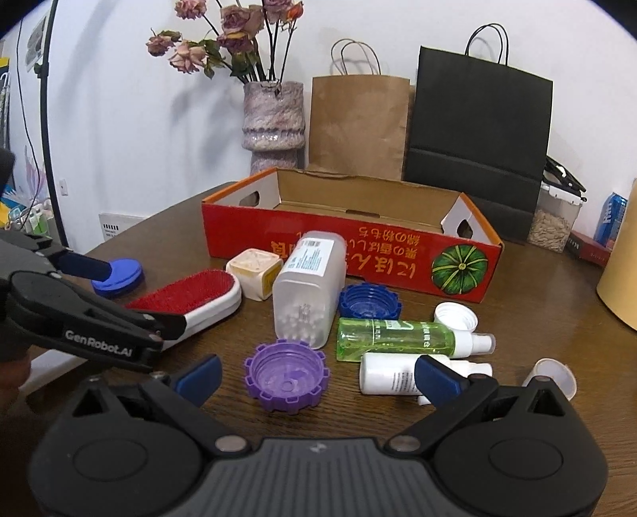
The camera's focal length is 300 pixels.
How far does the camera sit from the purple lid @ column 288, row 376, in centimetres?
19.0
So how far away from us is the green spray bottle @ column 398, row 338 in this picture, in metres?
0.200
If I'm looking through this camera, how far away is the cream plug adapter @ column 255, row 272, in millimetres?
262
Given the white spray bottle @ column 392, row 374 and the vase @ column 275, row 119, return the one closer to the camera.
white spray bottle
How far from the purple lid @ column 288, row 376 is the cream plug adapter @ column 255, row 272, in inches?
4.3
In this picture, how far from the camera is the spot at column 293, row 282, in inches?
7.8
